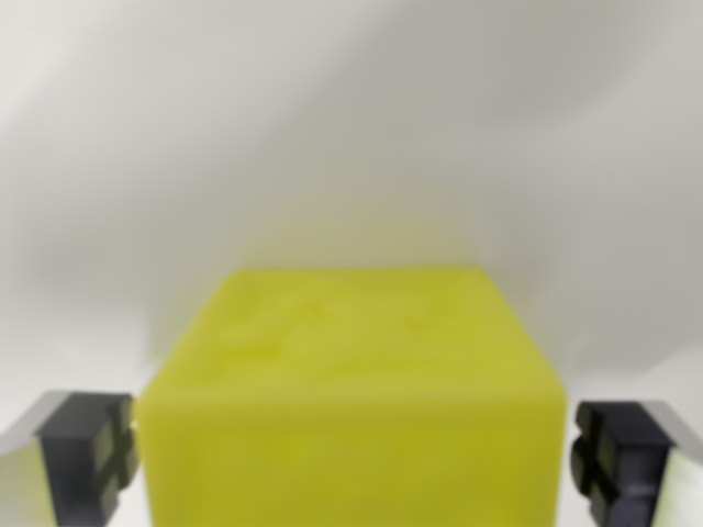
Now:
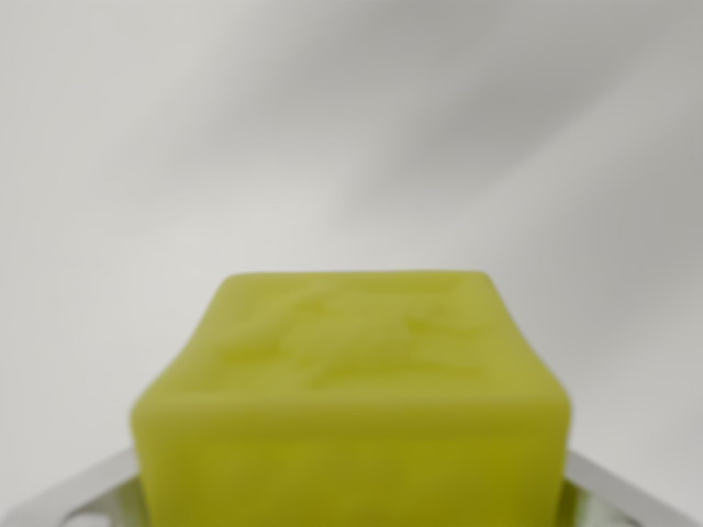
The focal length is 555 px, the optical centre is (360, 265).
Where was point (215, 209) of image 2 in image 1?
[21, 362]
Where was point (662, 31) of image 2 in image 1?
out of view
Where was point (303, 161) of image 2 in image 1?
[216, 261]
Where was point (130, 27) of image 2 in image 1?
out of view
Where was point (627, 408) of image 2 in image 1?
out of view
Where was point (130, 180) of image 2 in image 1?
out of view
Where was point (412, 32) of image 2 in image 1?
out of view
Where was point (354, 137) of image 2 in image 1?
[333, 207]
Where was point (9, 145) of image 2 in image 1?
out of view
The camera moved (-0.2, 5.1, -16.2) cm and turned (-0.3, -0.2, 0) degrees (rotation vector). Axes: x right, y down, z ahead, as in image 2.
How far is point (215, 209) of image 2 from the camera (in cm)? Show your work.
In image 1: (21, 362)
Lens distortion: small
Corrected for the turn = (21, 362) rotated by (0.3, 0.2, 0) degrees = (24, 359)
Disparity in x = 24 - 215 = -191 px
Pixels from centre = 24 - 360 = -336 px
Depth = (focal length · move right - pixels from centre · move ahead) / disparity = (555 · (-0.2) - (-336) · (-16.2)) / (-191) = (-111 - 5443.2) / (-191) = -5554.2 / (-191) = 29.1 cm
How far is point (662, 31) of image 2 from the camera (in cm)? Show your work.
In image 1: out of view, so can't triangulate
Depth by eye ≈ 26.4 cm
